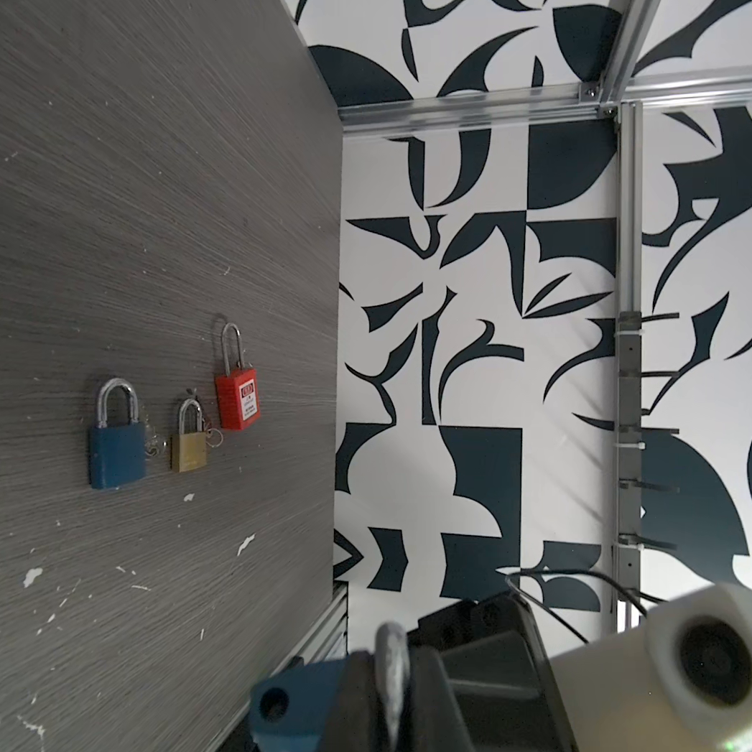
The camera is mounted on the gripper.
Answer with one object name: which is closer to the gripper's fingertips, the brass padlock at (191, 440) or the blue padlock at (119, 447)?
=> blue padlock
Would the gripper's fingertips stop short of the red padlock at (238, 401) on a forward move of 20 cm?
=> yes
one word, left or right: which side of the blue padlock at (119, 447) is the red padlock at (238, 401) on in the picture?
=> right
